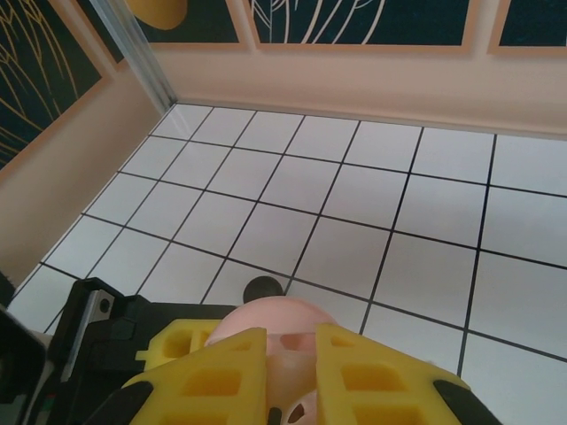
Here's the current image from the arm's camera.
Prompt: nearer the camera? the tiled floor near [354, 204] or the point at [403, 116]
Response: The tiled floor near [354, 204] is nearer.

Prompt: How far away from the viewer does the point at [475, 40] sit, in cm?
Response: I'd estimate 44.6 cm.

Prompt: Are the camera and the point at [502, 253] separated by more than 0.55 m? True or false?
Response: false

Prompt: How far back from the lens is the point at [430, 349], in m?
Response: Maybe 0.356 m.

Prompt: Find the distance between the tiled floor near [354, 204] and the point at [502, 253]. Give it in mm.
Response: Approximately 185 mm.

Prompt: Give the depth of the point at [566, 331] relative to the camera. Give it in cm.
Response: Estimated at 33.8 cm.

